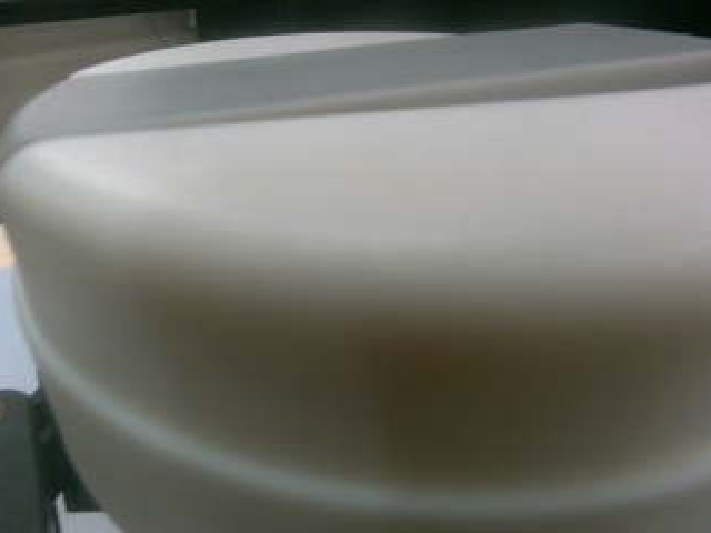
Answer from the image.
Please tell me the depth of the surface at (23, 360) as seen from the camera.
215 millimeters
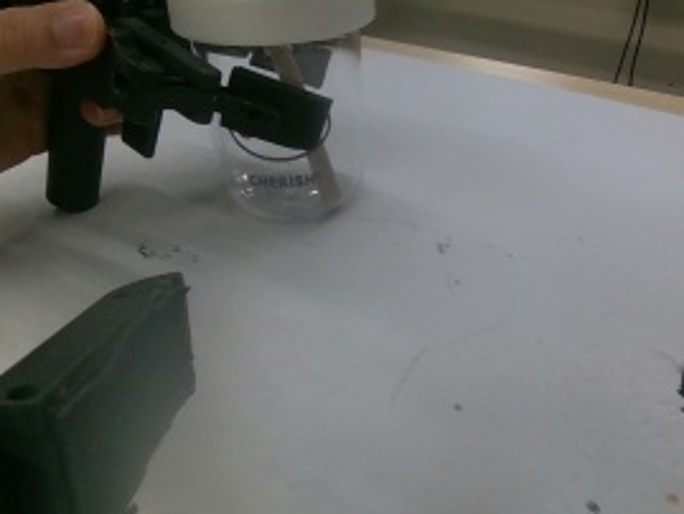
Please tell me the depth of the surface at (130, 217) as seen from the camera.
280 millimeters
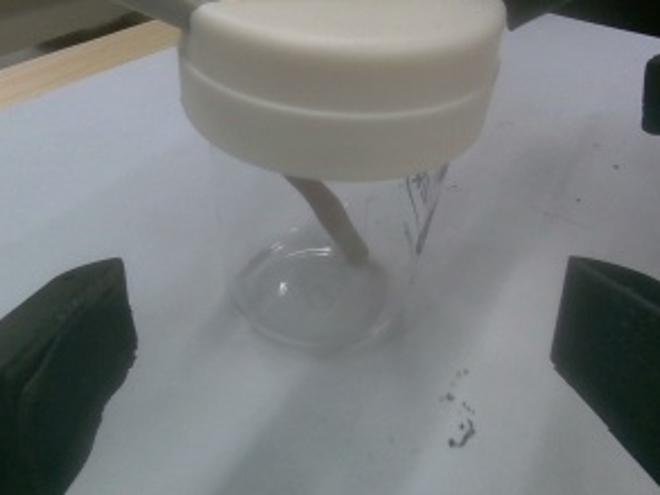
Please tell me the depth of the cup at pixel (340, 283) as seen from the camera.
203 millimeters
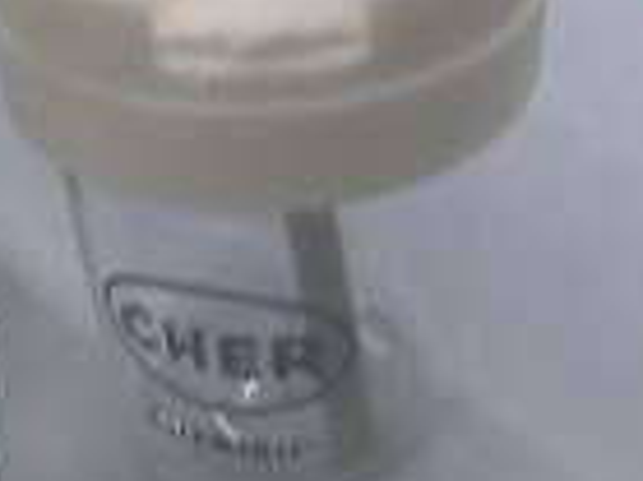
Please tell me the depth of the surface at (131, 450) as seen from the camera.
207 millimeters
